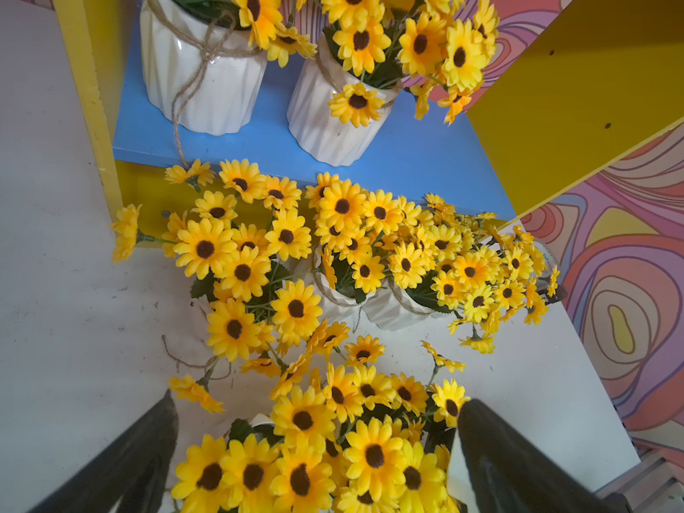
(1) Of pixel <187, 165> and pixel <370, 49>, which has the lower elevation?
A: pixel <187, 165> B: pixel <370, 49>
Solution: A: pixel <187, 165>
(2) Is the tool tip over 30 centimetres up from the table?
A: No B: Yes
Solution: A: No
